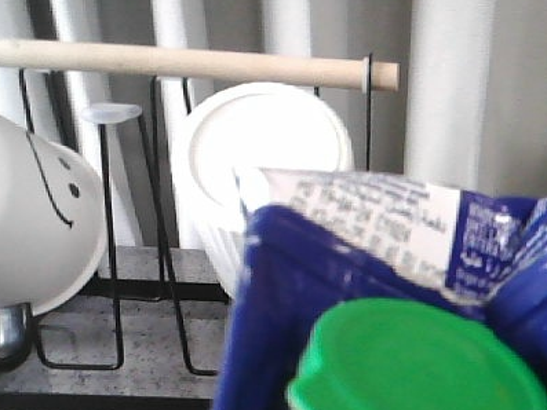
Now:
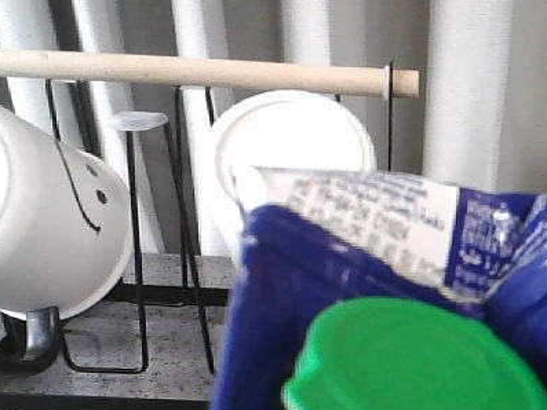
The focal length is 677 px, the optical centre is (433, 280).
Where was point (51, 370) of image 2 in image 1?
[25, 367]
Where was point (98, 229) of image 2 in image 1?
[71, 223]
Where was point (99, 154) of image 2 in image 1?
[75, 147]
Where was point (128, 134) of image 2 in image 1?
[101, 126]
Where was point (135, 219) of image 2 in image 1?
[109, 213]
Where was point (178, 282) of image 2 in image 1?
[155, 276]
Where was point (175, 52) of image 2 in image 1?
[153, 42]
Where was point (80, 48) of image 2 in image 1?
[56, 37]
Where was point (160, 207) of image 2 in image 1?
[137, 200]
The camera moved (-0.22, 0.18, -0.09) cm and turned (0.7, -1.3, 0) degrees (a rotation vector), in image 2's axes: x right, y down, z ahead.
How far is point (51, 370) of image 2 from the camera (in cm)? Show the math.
In image 1: (25, 367)
Lens distortion: small
Corrected for the turn = (25, 367) rotated by (-0.7, 1.3, 0) degrees = (45, 374)
Disparity in x = 45 − 51 = -6 px, too small to triangulate
Depth by eye ≈ 38.6 cm
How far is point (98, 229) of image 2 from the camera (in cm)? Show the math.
In image 1: (71, 223)
Lens distortion: small
Corrected for the turn = (71, 223) rotated by (-0.7, 1.3, 0) degrees = (91, 232)
Disparity in x = 91 − 98 = -7 px, too small to triangulate
Depth by eye ≈ 32.5 cm
